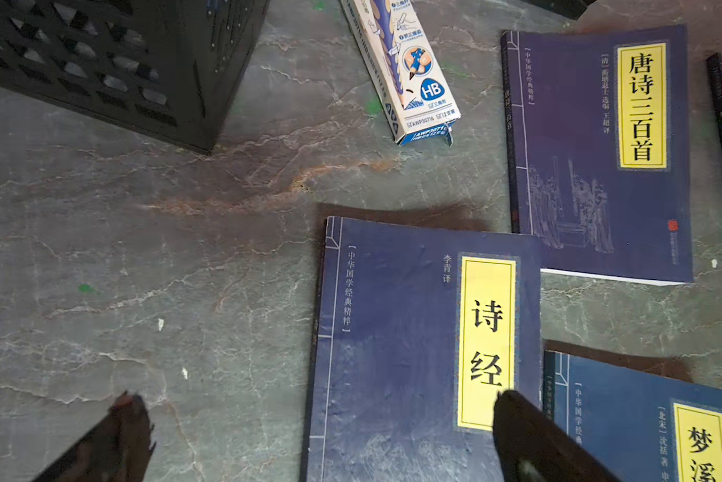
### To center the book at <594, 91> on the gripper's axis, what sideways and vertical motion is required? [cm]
right by 21.9 centimeters / up by 4.2 centimeters

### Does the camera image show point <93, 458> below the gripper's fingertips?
yes

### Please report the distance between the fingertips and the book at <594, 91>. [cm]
32.0 centimeters

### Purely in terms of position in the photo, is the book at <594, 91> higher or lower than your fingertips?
higher

